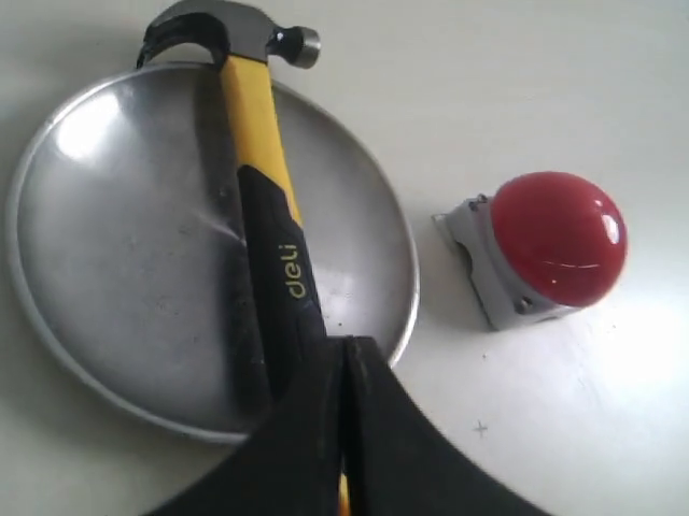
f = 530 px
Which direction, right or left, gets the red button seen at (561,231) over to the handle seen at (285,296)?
Left.
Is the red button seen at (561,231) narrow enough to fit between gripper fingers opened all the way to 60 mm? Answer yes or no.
No.
